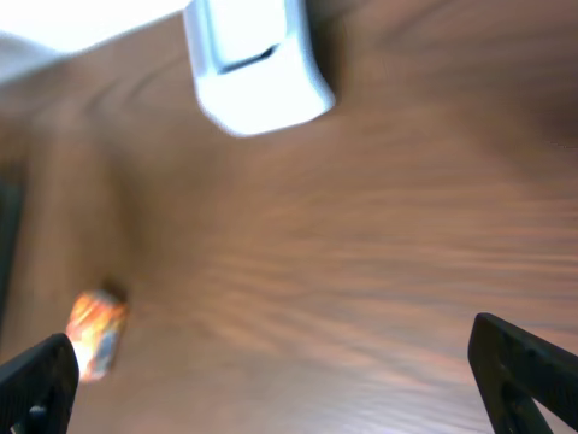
<question>Tell me how far into the scene the point at column 340, row 124 sits, measured from the camera. In m, please.</question>
<answer>0.31 metres</answer>
<question>So how far away from us is the point at column 559, row 317 in this picture in m?</question>
<answer>0.22 metres</answer>
<question>Which is closer: the point at column 71, row 294, the point at column 311, row 244?</question>
<answer>the point at column 311, row 244</answer>
<question>Quick one: the point at column 10, row 58 or the point at column 316, row 353, which is farther out from the camera?</question>
<answer>the point at column 10, row 58</answer>
<question>Estimate the distance from the camera to the point at column 261, row 389. In m, please.</question>
<answer>0.30 metres</answer>
<question>what is distance between the point at column 559, row 317 and the point at column 10, row 58
In m, please.</question>
<answer>0.77 metres</answer>
